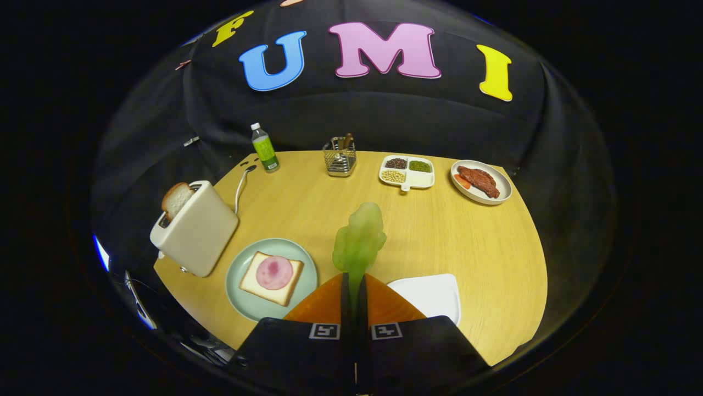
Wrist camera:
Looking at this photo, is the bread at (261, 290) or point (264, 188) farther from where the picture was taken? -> I think point (264, 188).
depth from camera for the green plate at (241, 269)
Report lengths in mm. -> Maybe 308 millimeters.
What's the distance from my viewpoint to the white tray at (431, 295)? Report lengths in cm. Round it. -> 26 centimeters or so.
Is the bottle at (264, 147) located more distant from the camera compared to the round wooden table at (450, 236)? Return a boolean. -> true
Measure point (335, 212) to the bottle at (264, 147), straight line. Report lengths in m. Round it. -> Somewhere around 0.39 meters.
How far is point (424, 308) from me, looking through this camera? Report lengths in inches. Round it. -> About 9 inches.
